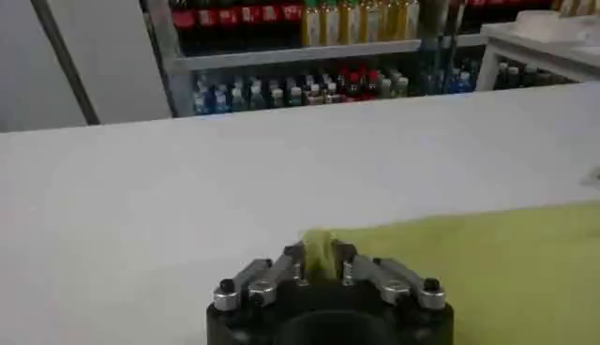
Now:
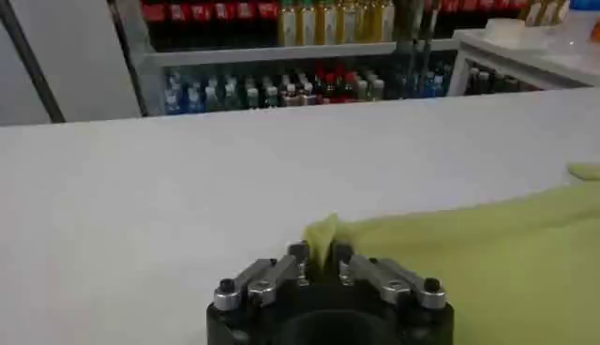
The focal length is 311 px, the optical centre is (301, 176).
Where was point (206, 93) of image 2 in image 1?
[233, 94]
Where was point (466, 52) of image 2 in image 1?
[495, 46]
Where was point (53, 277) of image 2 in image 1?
[115, 260]
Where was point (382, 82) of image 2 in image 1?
[406, 80]
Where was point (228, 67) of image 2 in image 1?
[253, 69]
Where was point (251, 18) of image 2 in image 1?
[276, 20]
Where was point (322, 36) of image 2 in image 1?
[346, 35]
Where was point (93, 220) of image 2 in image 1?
[144, 211]
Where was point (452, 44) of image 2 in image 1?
[480, 39]
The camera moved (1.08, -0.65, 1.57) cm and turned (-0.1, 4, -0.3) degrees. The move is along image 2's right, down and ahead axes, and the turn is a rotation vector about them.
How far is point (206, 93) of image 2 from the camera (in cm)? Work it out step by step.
In image 1: (233, 94)
Lens distortion: small
Without the rotation = (233, 94) rotated by (0.1, -4, 0.3) degrees = (210, 92)
Parallax in x = 210 − 206 = 4 px, too small to triangulate
Depth by eye ≈ 112.9 cm
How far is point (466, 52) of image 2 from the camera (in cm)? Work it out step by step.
In image 1: (495, 46)
Lens distortion: small
Without the rotation = (495, 46) rotated by (0.1, -4, 0.3) degrees = (467, 51)
Parallax in x = 467 − 466 = 1 px, too small to triangulate
Depth by eye ≈ 101.2 cm
